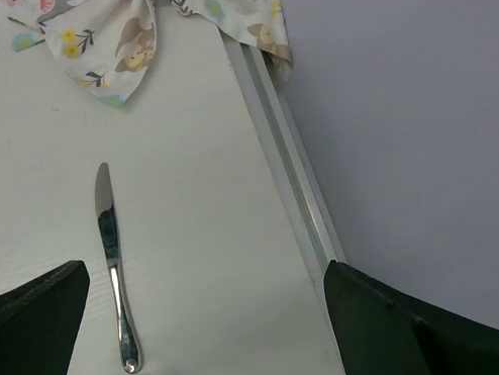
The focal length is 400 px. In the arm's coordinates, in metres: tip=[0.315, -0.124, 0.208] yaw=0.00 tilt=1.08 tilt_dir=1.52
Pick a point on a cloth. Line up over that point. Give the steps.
Cloth: at (93, 19)
Going straight down, the gripper lands at: (187, 289)
Offset right in the image: about -0.096 m
Offset up in the image: about 0.265 m
Image right, in the arm's axes = (cos(yaw), sin(yaw)) = (cos(0.00), sin(0.00)) = (1.000, 0.000)
Image up, in the arm's axes = (-sin(yaw), cos(yaw)) = (0.000, 1.000)
Move = offset right * image right + offset up * image up = -0.096 * (1.000, 0.000) + 0.265 * (0.000, 1.000) = (-0.096, 0.265) m
Target = tip + move = (0.315, -0.124) + (-0.096, 0.265) = (0.219, 0.141) m
Distance to move = sqrt((-0.096)^2 + 0.265^2) = 0.282 m
Lined up before the move (within 0.02 m)? 0.282 >= 0.02, so no
